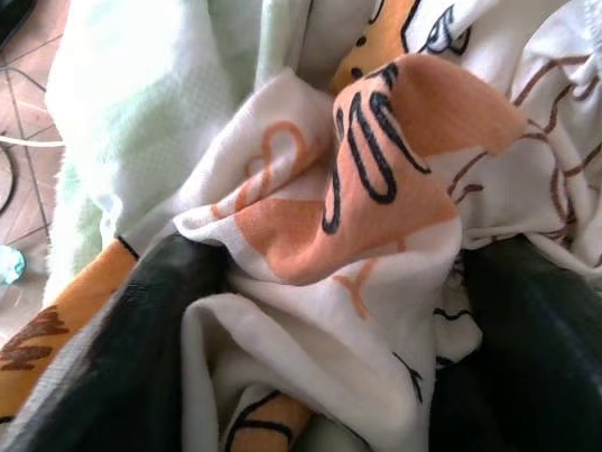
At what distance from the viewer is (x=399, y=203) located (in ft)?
0.218

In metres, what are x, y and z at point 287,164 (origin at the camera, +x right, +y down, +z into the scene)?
(-0.002, -0.011, 0.080)

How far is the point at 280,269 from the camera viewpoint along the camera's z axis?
0.247ft

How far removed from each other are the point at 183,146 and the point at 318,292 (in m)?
0.047

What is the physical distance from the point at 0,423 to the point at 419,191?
77 millimetres

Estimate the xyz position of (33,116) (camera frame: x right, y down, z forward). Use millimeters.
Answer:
(-521, -214, 885)

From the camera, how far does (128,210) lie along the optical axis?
9.8 centimetres

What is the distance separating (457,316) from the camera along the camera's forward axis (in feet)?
0.275

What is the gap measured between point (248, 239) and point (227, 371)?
2.2 cm

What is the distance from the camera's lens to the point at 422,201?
67mm

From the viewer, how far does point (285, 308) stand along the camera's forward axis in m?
0.074

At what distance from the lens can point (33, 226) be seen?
838 millimetres

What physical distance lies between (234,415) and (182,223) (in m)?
0.034

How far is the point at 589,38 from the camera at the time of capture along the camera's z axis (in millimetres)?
71

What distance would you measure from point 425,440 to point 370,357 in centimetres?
1.6

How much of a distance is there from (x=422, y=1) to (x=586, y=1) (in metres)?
0.027

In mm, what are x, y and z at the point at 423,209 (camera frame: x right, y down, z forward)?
(18, -3, 67)

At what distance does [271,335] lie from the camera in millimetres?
68
